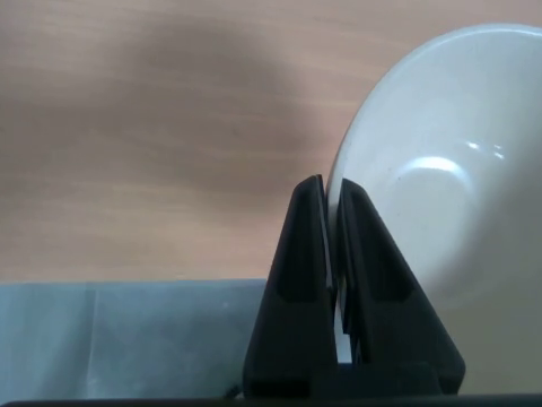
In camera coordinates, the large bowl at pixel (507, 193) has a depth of 6 inches.
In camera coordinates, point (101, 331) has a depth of 37 inches.
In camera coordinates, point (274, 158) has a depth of 11 inches.
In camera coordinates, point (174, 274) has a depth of 9 inches.
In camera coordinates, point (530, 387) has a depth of 5 inches.
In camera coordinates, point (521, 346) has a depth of 5 inches.
